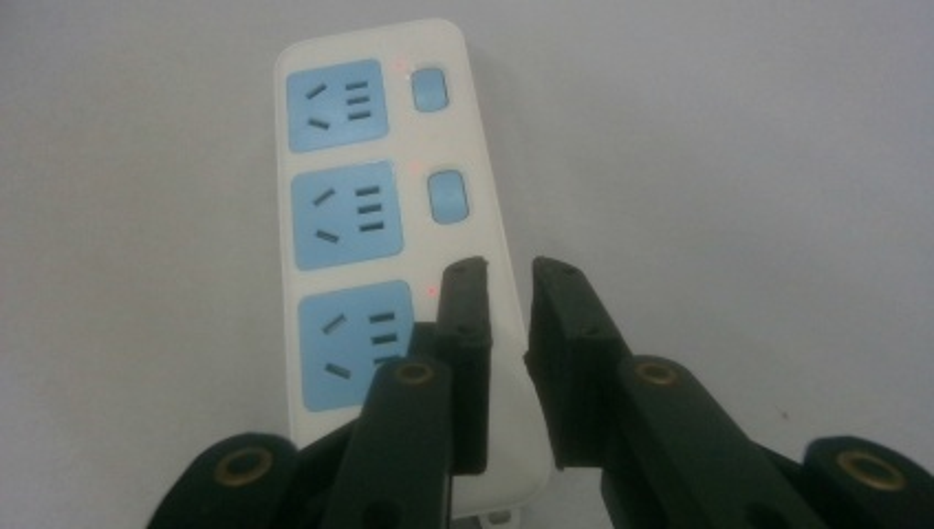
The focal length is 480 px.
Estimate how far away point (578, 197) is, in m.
0.182
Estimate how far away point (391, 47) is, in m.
0.173
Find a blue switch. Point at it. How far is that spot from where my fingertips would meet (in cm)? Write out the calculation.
Where the fingertips would meet: pixel (504, 292), depth ≈ 11.2 cm
Blue switch: pixel (446, 181), depth ≈ 15.4 cm
Ahead = object depth - fingertip depth = 15.4 - 11.2 = 4.2 cm
Right of the fingertips ≈ -1.5 cm
Down from the fingertips ≈ -3.3 cm
Total distance = √(ahead² + right² + down²) = √(4.2² + (-1.5)² + (-3.3)²) = 5.5 cm
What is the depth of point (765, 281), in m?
0.169
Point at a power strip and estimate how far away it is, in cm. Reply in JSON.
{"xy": [386, 186], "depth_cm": 15.4}
